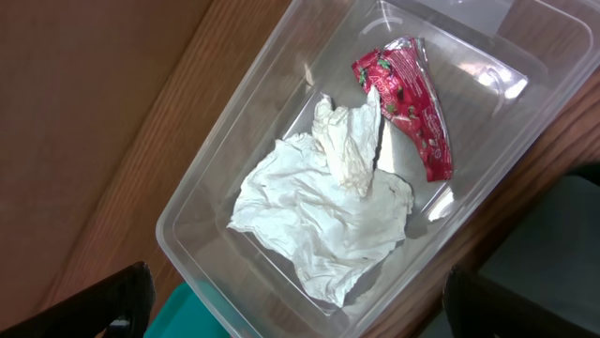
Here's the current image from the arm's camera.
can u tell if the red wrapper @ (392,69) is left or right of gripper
right
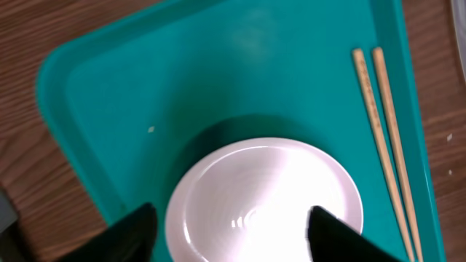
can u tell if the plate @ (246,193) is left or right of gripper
right
